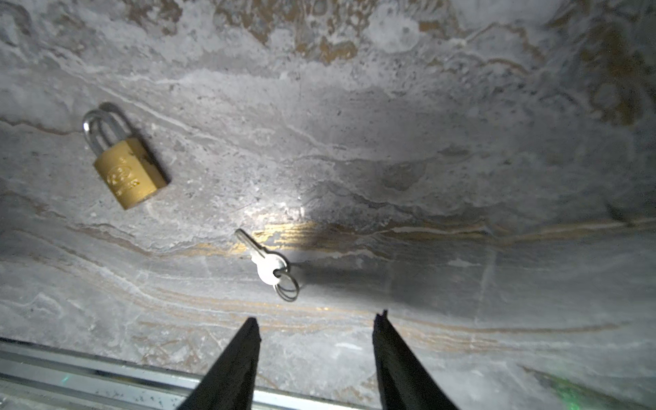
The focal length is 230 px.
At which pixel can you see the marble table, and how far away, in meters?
[461, 141], 0.082 meters

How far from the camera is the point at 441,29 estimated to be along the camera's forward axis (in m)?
0.074

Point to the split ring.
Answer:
[288,288]

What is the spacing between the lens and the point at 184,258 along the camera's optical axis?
0.416 ft

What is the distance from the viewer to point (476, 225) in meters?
0.090

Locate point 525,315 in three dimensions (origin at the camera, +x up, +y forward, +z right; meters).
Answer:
(-0.046, 0.098, 0.089)

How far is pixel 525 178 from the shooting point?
8.2cm

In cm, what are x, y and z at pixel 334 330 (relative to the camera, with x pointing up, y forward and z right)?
(-6.5, 12.1, 0.9)

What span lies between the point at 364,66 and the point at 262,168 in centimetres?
5.5

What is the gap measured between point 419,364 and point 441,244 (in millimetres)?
45

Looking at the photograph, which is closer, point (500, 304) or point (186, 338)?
point (500, 304)

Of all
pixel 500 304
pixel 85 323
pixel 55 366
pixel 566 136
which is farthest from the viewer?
pixel 55 366

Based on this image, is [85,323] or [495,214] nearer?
[495,214]

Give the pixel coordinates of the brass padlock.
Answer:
(125,166)

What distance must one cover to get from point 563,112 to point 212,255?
0.504 ft

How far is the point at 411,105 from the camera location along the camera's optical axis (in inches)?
3.23

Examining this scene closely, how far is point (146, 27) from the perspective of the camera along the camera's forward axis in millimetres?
92

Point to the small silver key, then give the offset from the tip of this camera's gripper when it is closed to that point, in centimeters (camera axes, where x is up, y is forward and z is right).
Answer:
(264, 264), offset (1.9, 2.3, -2.5)

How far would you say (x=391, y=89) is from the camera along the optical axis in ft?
0.268

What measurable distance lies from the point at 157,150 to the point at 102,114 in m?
0.025

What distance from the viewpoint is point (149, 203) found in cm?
11.9
